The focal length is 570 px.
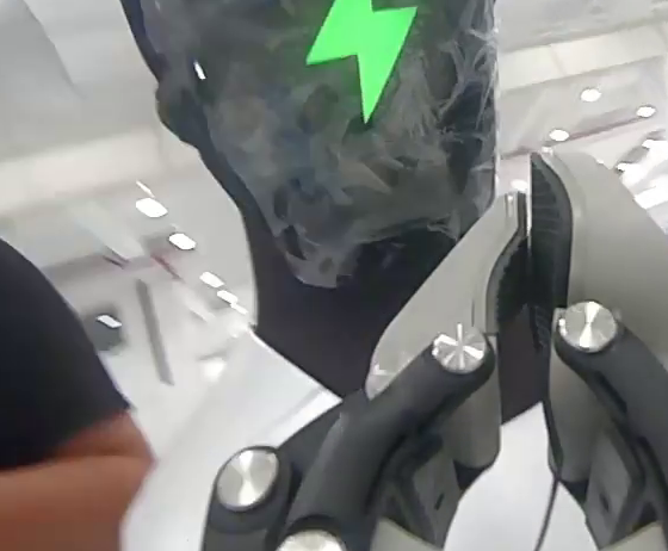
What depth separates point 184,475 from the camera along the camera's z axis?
0.293 m

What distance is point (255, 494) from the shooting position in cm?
8.2

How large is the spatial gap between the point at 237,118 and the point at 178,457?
168 millimetres

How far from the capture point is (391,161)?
0.238 meters

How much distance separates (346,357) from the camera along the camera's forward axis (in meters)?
0.273

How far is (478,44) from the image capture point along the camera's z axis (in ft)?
0.755

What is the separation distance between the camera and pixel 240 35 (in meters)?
0.212

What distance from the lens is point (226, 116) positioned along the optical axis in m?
0.224

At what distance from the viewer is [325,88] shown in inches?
8.63

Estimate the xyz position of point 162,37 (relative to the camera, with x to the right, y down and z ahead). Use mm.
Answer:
(-61, -88, 222)

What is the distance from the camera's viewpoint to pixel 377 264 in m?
0.273

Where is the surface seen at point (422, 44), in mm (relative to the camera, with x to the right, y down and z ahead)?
(36, -92, 218)

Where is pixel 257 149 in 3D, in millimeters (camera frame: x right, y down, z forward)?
(-27, -49, 229)
